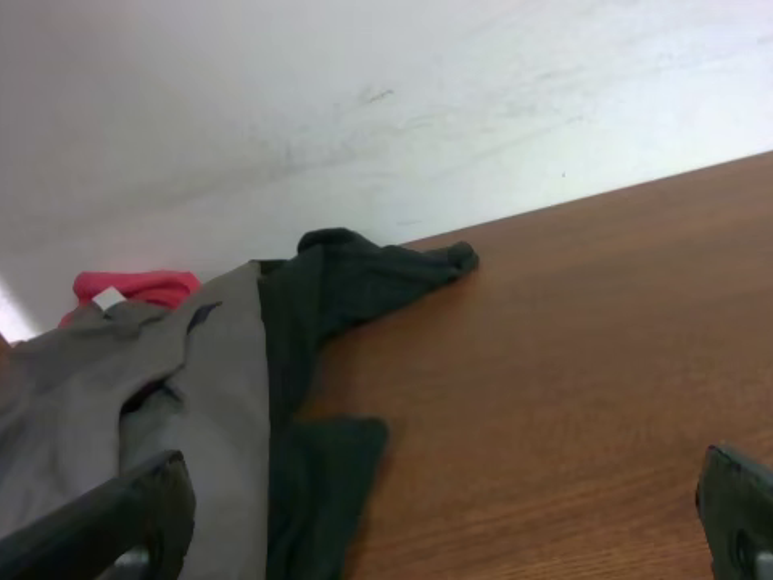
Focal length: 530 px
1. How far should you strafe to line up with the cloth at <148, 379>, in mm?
Left 180 millimetres.
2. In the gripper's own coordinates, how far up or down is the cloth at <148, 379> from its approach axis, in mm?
Down 112 millimetres.
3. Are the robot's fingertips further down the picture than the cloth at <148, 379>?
Yes.
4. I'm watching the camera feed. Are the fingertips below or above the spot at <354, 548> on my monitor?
Above.
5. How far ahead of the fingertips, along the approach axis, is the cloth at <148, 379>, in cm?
18 centimetres.
